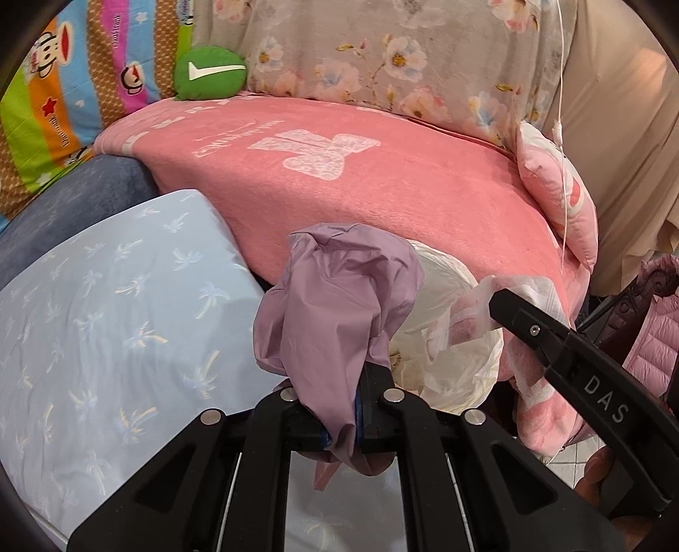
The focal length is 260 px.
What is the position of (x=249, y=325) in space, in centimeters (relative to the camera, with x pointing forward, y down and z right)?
(25.6, 4.9, -9.9)

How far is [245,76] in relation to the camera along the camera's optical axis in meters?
0.874

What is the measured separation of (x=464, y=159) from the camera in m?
0.597

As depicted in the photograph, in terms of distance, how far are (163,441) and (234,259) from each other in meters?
0.235

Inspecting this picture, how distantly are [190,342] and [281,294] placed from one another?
19.1 centimetres

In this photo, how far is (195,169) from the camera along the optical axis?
437mm

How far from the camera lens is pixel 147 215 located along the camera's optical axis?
0.348 meters

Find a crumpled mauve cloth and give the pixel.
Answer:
[335, 306]

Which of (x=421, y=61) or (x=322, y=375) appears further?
(x=421, y=61)

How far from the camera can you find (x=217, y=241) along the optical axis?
0.333 metres

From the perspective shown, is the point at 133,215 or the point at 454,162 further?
the point at 454,162

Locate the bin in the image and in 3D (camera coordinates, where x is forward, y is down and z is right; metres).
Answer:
(449, 361), at (0.365, 0.128, 0.160)

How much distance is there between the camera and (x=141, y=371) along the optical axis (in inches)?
7.56

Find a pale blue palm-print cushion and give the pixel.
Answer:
(106,322)

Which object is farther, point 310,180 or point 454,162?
point 454,162

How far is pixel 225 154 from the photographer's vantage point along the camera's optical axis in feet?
1.403

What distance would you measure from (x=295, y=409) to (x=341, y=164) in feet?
1.491

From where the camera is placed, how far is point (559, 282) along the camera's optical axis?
34.3 cm

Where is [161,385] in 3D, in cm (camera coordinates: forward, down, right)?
(18.9, 10.3, -17.7)

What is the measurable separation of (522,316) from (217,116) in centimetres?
87.1
